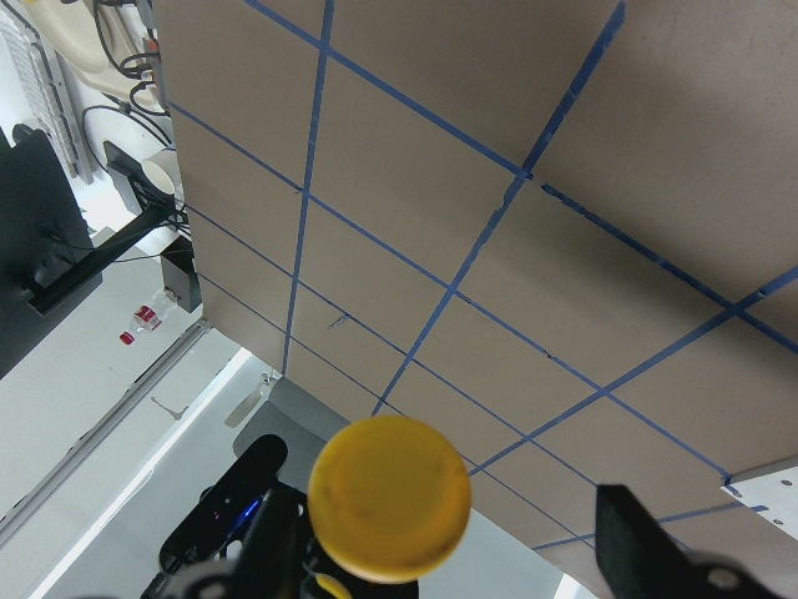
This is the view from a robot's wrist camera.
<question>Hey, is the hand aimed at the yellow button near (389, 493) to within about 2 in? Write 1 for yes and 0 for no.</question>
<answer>1</answer>
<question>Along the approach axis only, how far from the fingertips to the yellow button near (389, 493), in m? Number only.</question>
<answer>0.054</answer>
